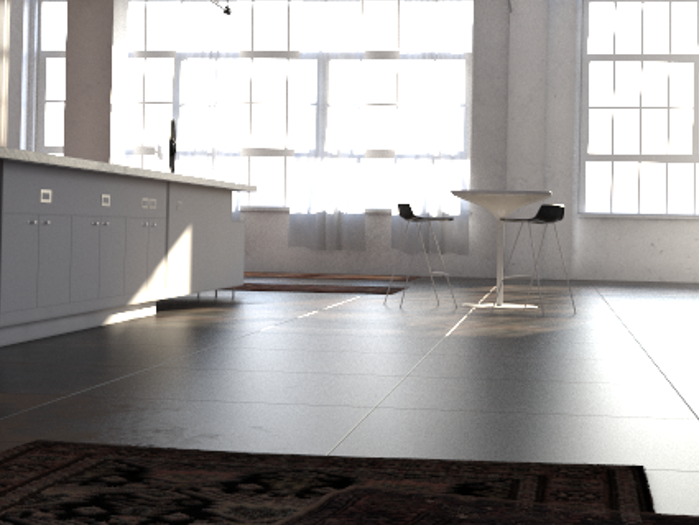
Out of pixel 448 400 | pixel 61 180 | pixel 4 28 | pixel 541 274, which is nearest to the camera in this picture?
pixel 448 400

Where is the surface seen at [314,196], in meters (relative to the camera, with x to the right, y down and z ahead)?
(-0.46, -0.88, 19.37)

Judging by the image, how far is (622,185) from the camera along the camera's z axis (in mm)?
19278

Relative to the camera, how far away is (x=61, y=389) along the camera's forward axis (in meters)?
5.43

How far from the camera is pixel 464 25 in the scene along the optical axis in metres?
19.4

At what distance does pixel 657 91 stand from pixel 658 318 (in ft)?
29.5

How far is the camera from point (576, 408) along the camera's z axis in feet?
16.9

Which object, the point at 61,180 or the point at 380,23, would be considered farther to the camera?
the point at 380,23

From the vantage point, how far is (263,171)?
19771mm

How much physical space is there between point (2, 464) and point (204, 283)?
7.57 meters

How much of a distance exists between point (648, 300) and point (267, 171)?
7401 mm

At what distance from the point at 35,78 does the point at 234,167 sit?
3.13 m

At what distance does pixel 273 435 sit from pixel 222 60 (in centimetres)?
1576

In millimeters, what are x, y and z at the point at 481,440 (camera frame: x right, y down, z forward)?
(391, 526, 4346)

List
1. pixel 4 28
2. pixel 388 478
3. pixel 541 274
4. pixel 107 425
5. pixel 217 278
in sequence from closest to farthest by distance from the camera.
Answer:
pixel 388 478
pixel 107 425
pixel 217 278
pixel 4 28
pixel 541 274

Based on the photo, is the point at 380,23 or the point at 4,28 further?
the point at 380,23

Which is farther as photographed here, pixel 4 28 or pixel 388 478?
pixel 4 28

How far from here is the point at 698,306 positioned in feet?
41.4

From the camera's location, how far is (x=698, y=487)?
3.61 metres

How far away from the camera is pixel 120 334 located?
811cm

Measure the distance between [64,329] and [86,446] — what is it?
4.28m

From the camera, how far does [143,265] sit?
9484 millimetres

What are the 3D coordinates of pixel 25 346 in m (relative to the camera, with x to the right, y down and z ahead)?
(-1.61, 0.41, 7.24)
